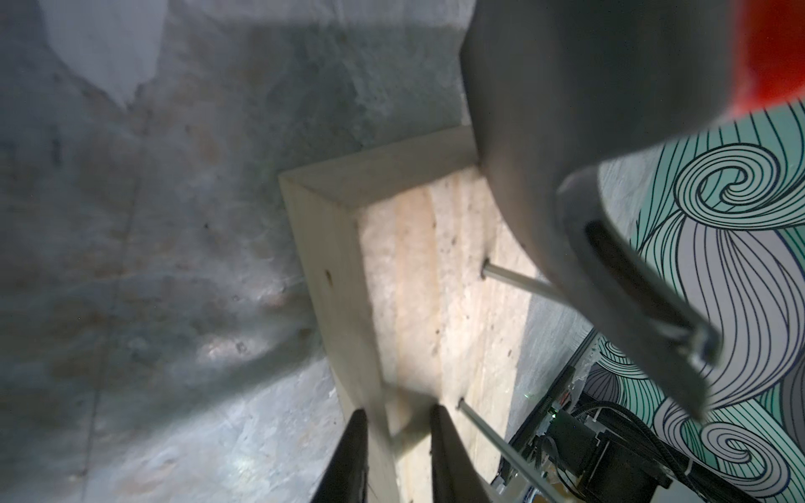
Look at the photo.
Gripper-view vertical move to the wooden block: Up
